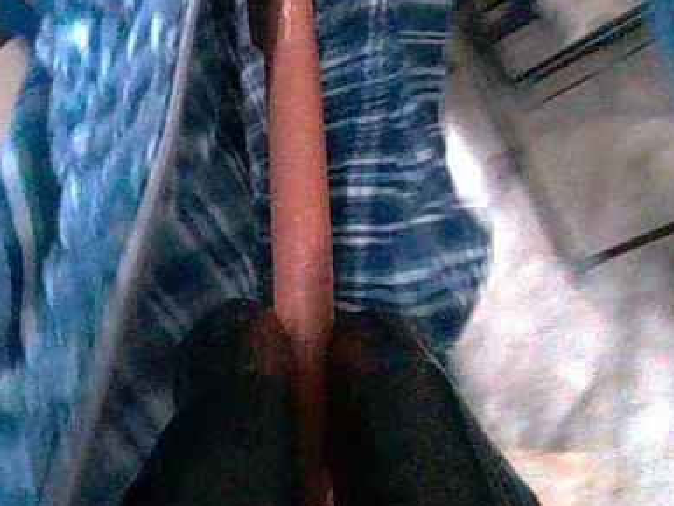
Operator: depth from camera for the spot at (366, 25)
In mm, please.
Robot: 130 mm.
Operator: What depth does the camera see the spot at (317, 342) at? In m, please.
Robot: 0.093 m.
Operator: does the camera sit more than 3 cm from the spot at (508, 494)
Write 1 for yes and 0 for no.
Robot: 1
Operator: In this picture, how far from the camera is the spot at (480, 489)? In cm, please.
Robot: 6.3 cm.
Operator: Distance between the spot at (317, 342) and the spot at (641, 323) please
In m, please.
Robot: 1.190 m.
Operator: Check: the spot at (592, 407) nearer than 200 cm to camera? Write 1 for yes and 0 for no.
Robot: 1
